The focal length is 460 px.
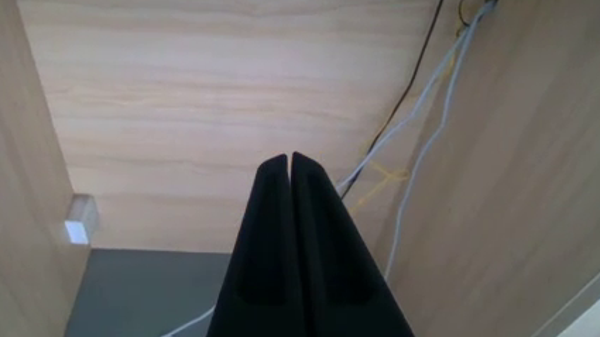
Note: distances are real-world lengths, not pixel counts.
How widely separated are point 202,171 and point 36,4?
42.6 centimetres

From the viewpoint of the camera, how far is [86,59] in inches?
31.14

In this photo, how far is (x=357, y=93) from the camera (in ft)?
2.876

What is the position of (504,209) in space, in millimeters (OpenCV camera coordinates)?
(273, 57, 666)

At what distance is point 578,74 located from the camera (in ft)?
1.841

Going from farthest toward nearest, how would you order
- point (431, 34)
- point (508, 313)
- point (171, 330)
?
point (171, 330)
point (431, 34)
point (508, 313)

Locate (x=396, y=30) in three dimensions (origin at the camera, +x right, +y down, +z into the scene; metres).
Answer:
(0.153, -0.222, 0.798)

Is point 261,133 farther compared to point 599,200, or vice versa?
point 261,133

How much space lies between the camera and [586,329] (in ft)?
1.807

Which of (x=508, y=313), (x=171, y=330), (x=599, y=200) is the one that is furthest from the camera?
(x=171, y=330)

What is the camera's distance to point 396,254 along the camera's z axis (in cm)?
101.7

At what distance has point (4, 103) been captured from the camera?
69.7cm

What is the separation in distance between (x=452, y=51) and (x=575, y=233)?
0.354 metres

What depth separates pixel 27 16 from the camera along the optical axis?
733mm

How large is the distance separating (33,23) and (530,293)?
2.692ft

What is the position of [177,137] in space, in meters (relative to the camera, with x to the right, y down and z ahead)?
(-0.241, -0.059, 0.918)

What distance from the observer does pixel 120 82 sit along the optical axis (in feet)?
2.711

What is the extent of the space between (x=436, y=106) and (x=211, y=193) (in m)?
0.490

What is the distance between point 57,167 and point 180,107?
0.910ft

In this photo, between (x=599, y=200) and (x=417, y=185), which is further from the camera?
(x=417, y=185)

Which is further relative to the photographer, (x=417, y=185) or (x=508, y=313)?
(x=417, y=185)

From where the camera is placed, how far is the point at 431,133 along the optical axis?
88.6cm

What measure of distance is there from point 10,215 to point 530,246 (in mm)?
756
